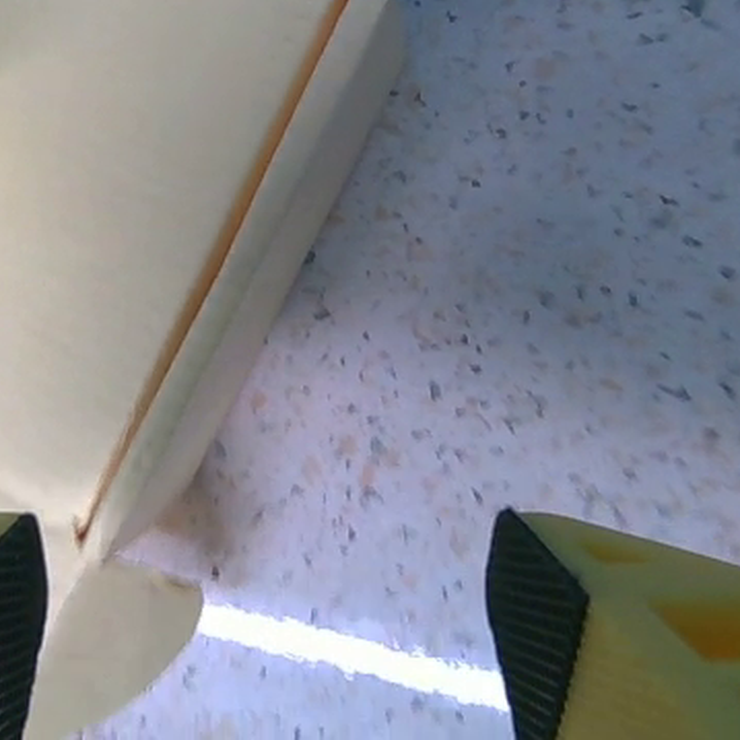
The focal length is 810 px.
Query: to reach the paper box seen at (116,85) the gripper should move how much each direction in its frame
Round it.
Result: left 2 centimeters; up 4 centimeters; forward 6 centimeters
